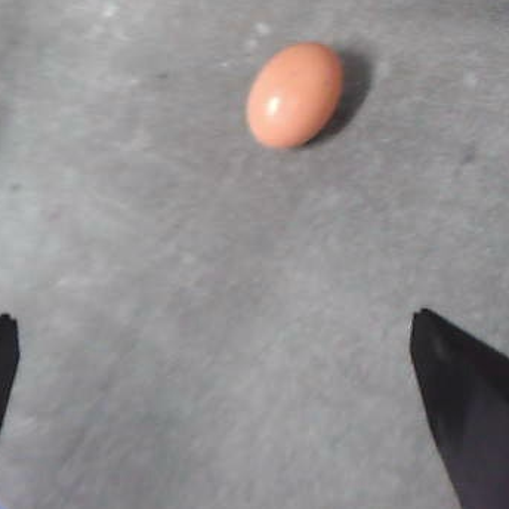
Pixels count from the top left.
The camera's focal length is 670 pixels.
Query: The egg is on the left or the right of the end effector?
Result: Right.
Query: Is the gripper going to be short of the egg even after moving 10 cm in the direction it points?
Result: Yes.
